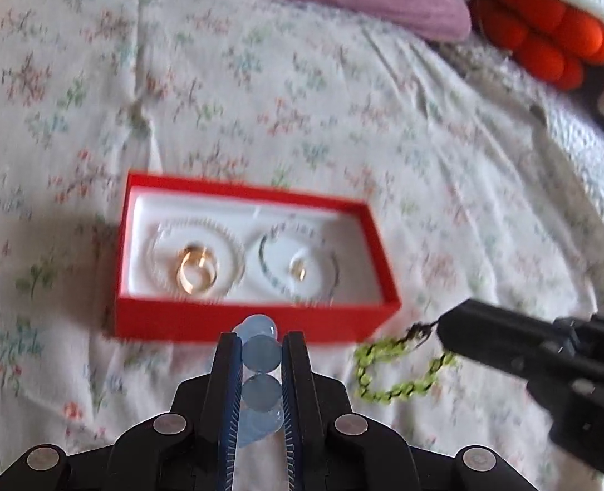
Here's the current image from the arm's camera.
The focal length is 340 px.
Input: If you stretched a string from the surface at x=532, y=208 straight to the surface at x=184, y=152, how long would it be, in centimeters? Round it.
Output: 44 cm.
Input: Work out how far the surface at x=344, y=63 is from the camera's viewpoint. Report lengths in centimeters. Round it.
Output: 45 cm.
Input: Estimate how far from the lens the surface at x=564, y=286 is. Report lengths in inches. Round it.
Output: 16 in.
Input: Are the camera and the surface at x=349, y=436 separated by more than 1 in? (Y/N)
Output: Y.
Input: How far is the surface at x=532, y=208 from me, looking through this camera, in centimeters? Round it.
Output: 47 cm.
